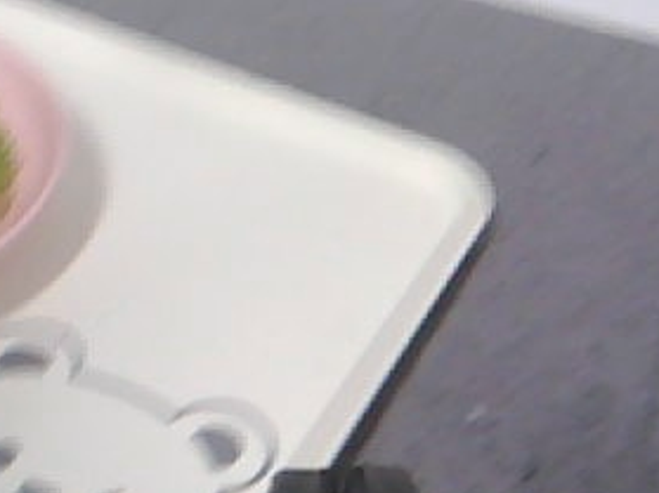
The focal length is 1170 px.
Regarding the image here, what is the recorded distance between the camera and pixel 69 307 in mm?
391

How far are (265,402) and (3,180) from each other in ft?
0.430

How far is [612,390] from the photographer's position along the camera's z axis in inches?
15.43

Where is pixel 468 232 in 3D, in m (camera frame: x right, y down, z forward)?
(0.052, -0.005, 0.438)

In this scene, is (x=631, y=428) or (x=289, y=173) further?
(x=289, y=173)

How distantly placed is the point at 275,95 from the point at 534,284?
14.2cm

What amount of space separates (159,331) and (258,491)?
0.074 metres

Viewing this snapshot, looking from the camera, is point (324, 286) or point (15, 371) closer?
point (15, 371)

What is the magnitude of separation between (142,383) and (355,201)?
12.6 centimetres

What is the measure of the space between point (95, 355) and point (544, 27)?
0.319m

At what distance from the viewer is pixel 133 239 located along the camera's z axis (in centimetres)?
42.2

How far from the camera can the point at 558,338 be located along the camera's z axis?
0.409 m

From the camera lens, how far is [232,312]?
1.307 feet

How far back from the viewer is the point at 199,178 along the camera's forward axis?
17.93 inches

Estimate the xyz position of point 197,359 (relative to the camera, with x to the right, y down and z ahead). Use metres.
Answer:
(-0.043, 0.037, 0.379)

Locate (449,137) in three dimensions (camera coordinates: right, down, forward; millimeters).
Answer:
(52, -47, 505)

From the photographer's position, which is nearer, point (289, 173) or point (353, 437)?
point (353, 437)

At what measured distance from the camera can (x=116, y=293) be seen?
0.399 meters

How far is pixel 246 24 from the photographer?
56.3 centimetres

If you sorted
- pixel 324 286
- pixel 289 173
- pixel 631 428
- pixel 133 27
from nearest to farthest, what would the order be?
pixel 631 428 < pixel 324 286 < pixel 289 173 < pixel 133 27

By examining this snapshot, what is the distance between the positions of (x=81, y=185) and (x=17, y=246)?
43 mm

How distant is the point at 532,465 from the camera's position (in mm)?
361

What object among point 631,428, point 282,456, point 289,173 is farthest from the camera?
point 289,173
